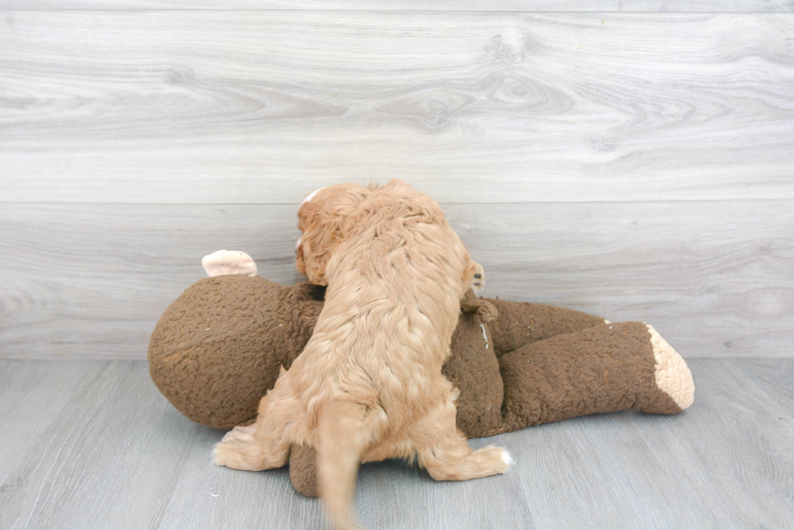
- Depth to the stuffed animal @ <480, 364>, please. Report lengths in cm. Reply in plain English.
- Depth: 78.2 centimetres.
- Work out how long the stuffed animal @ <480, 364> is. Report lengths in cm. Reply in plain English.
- It comes to about 56.0 centimetres.
